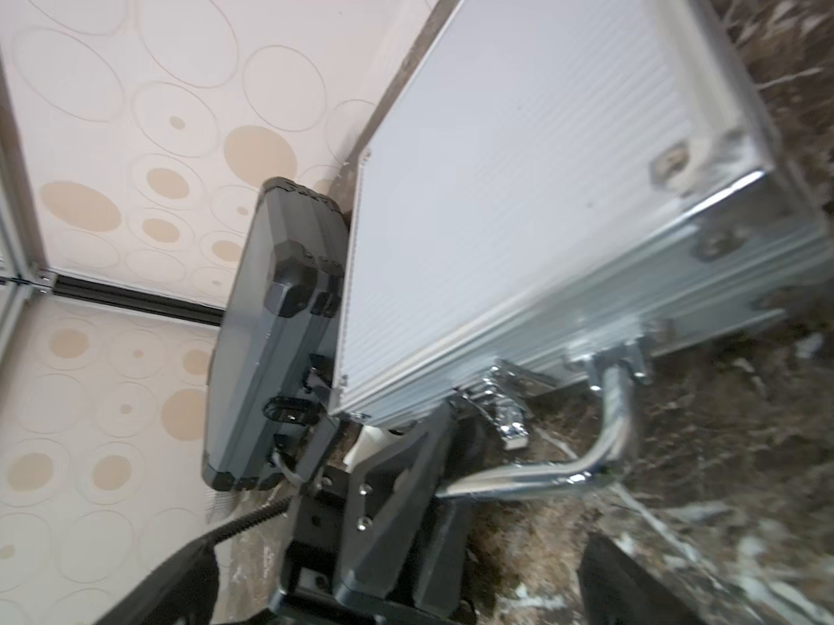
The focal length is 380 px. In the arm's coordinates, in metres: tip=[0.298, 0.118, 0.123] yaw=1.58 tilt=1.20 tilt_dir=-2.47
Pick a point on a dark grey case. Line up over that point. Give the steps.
Dark grey case: at (256, 332)
Spot straight below the gripper: (643, 537)
Gap right in the picture: about -0.268 m
Gap up in the picture: about 0.149 m
Picture right, in the arm's axes = (cos(yaw), sin(yaw)) = (cos(1.58), sin(1.58)) = (-0.009, 1.000)
Picture up, in the arm's axes = (-sin(yaw), cos(yaw)) = (-1.000, -0.009)
Move = gap right * picture right + gap up * picture up = -0.268 * (-0.009, 1.000) + 0.149 * (-1.000, -0.009) = (-0.147, -0.269) m
Target = tip + move = (0.298, 0.118) + (-0.147, -0.269) = (0.151, -0.151) m
Length of the move = sqrt((-0.147)^2 + (-0.269)^2) = 0.307 m
Lined up before moving (within 0.02 m)? 0.307 >= 0.02, so no
